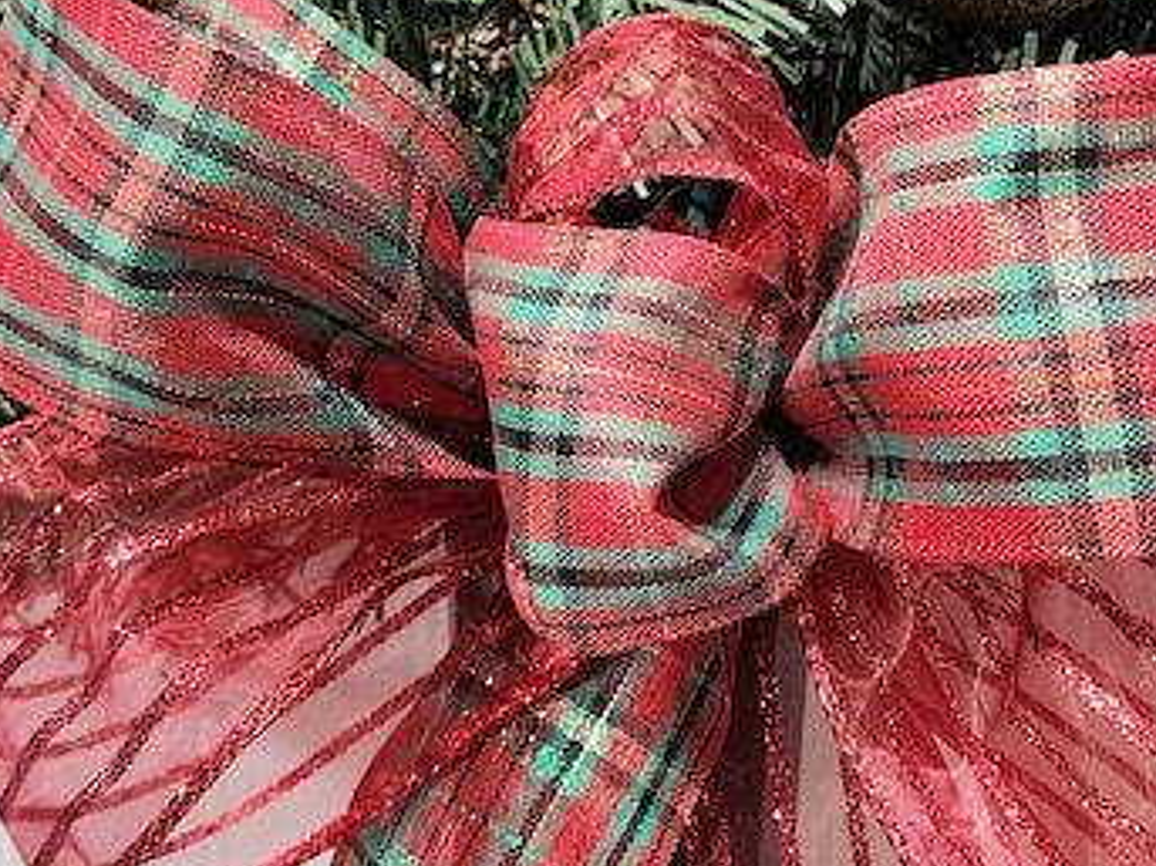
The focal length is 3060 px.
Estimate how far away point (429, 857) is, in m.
0.42
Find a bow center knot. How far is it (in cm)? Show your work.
Location: (648, 342)
Endpoints: (642, 645), (662, 18)
Apparent size = sqrt((662 - 642)^2 + (645 - 18)^2) = 627 px
True size: about 7.8 cm
Depth = focal length * true size / apparent size = 3060 * 7.8 / 627 = 38.1 cm
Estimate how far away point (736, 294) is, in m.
0.38
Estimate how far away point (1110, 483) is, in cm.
36.6
